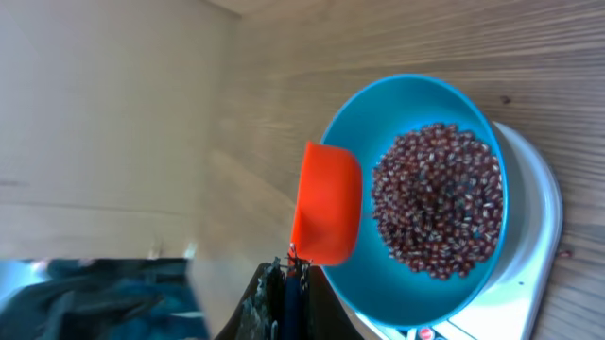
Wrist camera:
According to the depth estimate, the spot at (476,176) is 202 mm from the camera.
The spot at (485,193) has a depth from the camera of 197 mm.
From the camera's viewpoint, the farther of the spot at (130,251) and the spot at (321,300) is the spot at (130,251).
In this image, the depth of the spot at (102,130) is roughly 777 mm.
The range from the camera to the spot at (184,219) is 966 mm.
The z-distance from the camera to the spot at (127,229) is 876 mm.
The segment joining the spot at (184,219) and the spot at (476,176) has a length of 915 mm.
